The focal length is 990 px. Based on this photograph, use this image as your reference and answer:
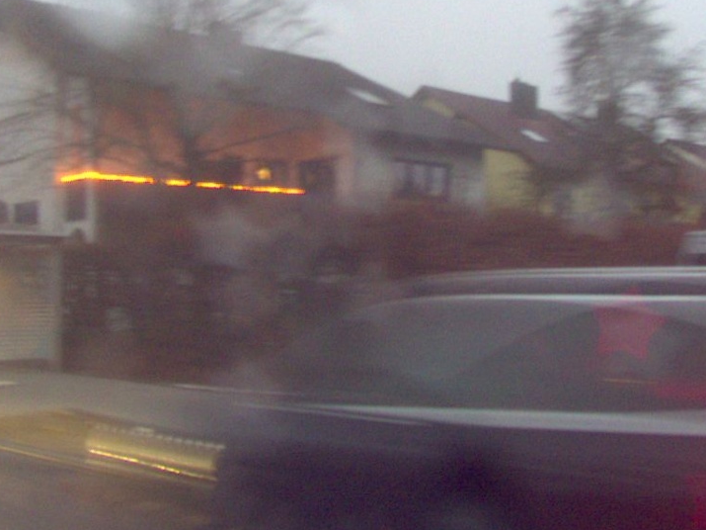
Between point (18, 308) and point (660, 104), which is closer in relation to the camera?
point (18, 308)

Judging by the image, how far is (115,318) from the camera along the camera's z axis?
18391 millimetres

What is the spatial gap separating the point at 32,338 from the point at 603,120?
16.5 m

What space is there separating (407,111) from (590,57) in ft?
35.9

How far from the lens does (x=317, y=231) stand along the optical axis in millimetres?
14903

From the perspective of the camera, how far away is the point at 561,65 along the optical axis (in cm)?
2779

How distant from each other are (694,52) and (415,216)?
16.1m

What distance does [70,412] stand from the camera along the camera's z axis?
1201cm

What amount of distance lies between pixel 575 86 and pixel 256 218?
1553 cm

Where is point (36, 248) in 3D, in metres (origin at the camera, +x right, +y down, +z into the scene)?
(-6.54, -0.32, 20.04)

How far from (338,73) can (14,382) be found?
27.8 m

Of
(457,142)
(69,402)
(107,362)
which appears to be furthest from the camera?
(457,142)

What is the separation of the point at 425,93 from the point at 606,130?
1893cm

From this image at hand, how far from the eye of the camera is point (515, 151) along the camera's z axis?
42.0 metres

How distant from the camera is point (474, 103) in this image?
4601cm

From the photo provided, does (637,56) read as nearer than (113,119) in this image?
Yes

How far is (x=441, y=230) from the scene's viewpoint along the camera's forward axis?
15.0 meters

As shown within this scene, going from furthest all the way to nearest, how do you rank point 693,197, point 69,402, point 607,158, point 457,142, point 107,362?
point 457,142
point 607,158
point 693,197
point 107,362
point 69,402

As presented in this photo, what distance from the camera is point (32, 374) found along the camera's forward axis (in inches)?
657

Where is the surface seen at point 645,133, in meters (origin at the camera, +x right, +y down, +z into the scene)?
(7.81, -3.41, 26.80)

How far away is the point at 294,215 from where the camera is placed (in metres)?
15.9

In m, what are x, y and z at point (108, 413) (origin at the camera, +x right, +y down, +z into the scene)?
(-2.93, 1.73, 11.65)

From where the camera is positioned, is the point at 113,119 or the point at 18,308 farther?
the point at 113,119
